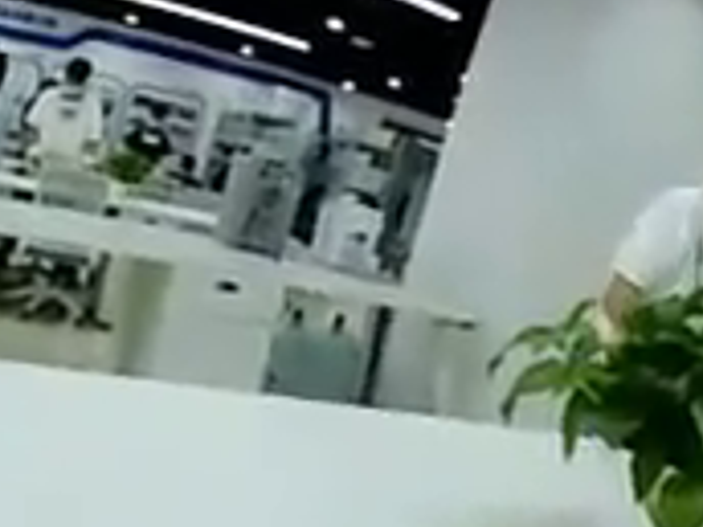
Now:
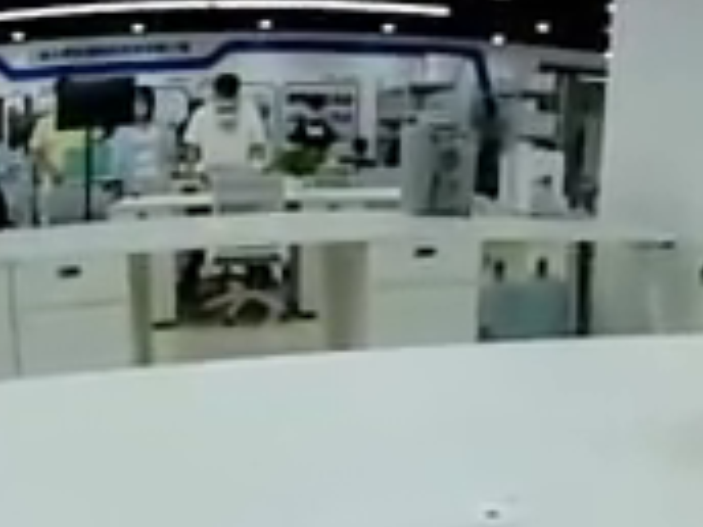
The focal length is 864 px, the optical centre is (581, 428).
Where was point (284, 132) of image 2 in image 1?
[120, 133]
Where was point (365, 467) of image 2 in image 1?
[123, 506]
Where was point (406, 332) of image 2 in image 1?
[194, 366]
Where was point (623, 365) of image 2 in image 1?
[405, 445]
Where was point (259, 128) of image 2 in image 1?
[98, 124]
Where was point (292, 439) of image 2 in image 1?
[56, 461]
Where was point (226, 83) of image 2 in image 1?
[79, 69]
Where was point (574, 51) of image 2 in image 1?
[419, 113]
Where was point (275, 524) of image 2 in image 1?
out of view
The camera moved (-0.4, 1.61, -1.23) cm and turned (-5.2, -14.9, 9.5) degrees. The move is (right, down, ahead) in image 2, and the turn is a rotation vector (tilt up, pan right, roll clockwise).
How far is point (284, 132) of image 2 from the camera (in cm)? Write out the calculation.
Same point in image 1: (120, 133)
Lens distortion: too large to triangulate
Estimated depth: about 509.3 cm
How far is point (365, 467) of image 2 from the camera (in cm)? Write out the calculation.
Same point in image 1: (123, 506)
Lens distortion: too large to triangulate
Estimated depth: about 75.7 cm
